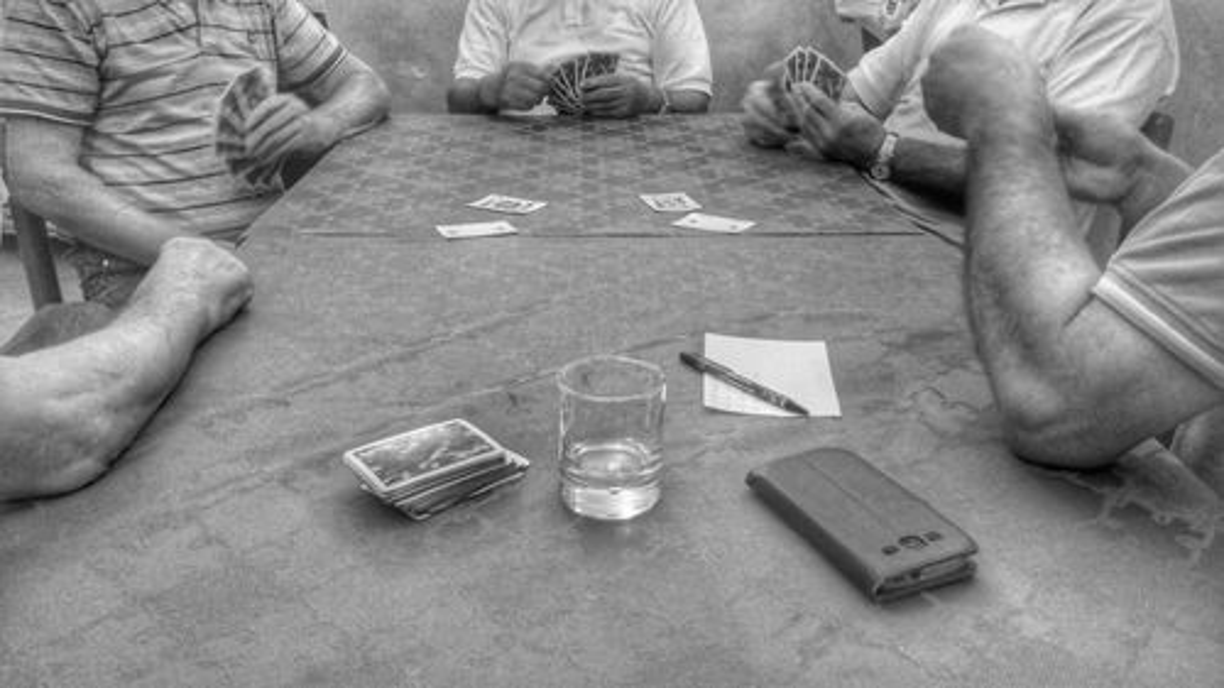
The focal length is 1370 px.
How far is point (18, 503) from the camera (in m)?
0.802
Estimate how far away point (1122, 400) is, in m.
0.838
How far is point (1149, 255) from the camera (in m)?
0.858
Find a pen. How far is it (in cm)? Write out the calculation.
Position in the image: (742, 383)
Edge pixels: (681, 353), (809, 415)
Size in pixels = sqrt((809 - 681)^2 + (415 - 353)^2) = 142 px
True size ≈ 10.1 cm
Depth = focal length * true size / size in pixels = 1370 * 10.1 / 142 = 97.4 cm
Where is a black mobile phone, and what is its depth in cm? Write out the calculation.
Position in the image: (865, 522)
Edge pixels: (762, 466), (970, 576)
Size in pixels = sqrt((970 - 762)^2 + (576 - 466)^2) = 235 px
True size ≈ 13.3 cm
Depth = focal length * true size / size in pixels = 1370 * 13.3 / 235 = 77.5 cm
